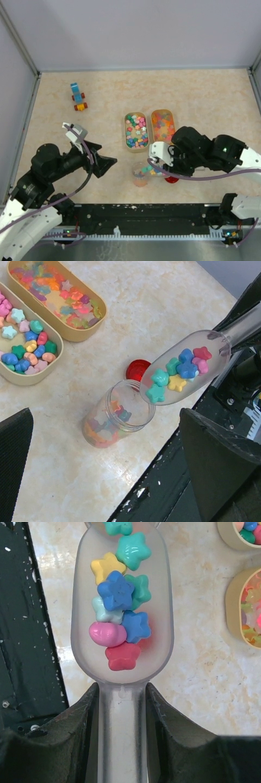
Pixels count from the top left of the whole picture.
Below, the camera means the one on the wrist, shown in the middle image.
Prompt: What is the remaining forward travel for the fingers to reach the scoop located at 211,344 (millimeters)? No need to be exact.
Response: 140 millimetres

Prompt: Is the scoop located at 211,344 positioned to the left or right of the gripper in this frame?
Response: right

